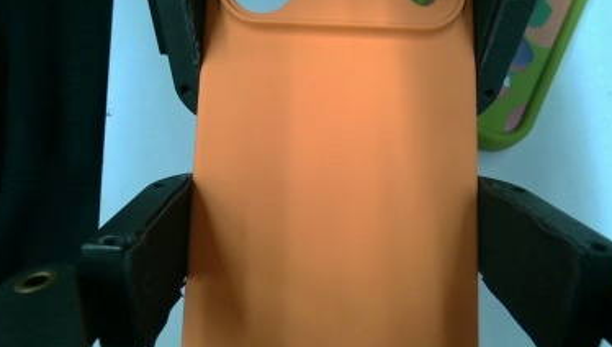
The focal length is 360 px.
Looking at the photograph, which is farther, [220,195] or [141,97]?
[141,97]

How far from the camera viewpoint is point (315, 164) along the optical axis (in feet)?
0.262

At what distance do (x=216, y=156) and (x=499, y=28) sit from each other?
2.82 inches

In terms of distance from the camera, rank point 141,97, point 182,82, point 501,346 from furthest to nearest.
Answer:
1. point 141,97
2. point 501,346
3. point 182,82

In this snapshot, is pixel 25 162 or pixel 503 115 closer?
pixel 503 115

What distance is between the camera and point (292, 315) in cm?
7.5

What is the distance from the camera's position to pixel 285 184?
0.079m

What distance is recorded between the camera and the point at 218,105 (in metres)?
0.082

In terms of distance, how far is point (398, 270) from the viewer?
7.7 centimetres

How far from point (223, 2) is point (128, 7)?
0.148m

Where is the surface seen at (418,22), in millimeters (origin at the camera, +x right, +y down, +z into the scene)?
(26, -36, 83)

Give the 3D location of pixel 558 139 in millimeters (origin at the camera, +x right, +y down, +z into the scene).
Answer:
(124, -16, 176)

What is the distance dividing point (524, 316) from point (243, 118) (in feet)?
0.224

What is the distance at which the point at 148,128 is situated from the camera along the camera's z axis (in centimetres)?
18.1

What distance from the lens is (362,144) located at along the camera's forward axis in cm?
8.1

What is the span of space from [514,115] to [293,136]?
0.133m

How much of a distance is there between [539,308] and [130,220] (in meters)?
0.073

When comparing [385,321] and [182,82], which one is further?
[182,82]

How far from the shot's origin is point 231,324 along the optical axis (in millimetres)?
75

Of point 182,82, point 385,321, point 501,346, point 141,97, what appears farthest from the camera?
point 141,97

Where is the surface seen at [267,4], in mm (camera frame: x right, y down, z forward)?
(-21, -93, 192)

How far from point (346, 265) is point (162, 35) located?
69mm

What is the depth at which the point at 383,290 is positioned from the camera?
76mm
